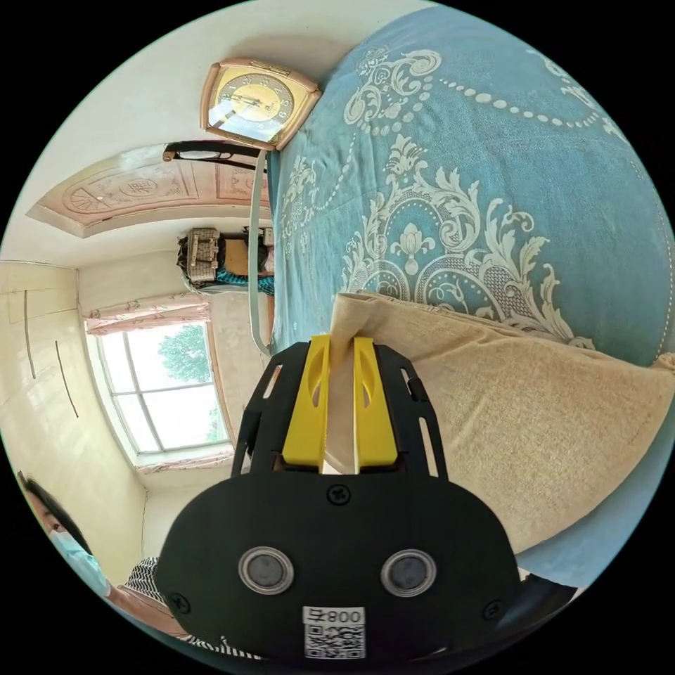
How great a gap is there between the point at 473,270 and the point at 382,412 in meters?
0.153

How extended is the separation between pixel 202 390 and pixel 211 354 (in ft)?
2.268

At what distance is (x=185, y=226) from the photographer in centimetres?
130.3

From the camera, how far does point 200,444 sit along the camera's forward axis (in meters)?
2.756

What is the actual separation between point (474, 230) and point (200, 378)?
3.397 meters

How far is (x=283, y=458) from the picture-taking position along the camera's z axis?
0.199 ft

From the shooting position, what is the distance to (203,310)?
2193 millimetres

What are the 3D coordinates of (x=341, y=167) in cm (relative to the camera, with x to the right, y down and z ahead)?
(0.4, -31.9, 27.4)

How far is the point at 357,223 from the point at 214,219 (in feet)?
5.793

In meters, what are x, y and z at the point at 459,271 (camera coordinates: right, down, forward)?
(0.111, -0.067, 0.155)

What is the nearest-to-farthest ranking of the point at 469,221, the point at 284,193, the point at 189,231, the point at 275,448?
the point at 275,448, the point at 469,221, the point at 284,193, the point at 189,231

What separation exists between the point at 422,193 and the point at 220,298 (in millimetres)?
2749

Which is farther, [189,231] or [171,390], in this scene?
[171,390]

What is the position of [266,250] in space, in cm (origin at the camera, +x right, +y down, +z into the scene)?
(-73.6, -94.5, 179.7)

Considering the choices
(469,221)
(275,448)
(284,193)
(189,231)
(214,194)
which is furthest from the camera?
(189,231)

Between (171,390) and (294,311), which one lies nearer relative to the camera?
(294,311)

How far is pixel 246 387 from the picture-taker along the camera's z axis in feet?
9.208

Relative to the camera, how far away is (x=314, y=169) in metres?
0.354

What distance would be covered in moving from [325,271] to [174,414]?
3688 millimetres

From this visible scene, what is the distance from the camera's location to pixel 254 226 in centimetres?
59.9

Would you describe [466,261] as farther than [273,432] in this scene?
Yes

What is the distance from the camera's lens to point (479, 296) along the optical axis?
0.142 metres

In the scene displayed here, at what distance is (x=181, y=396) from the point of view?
248.6 centimetres
